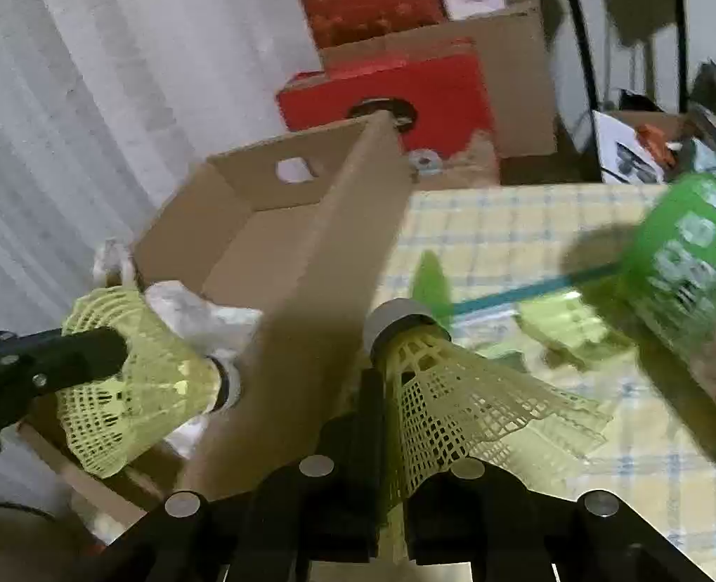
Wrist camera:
Q: Checking: how far is the checked tablecloth at column 714, row 520 from my camera right now (cm)? Just the number.
A: 14.2
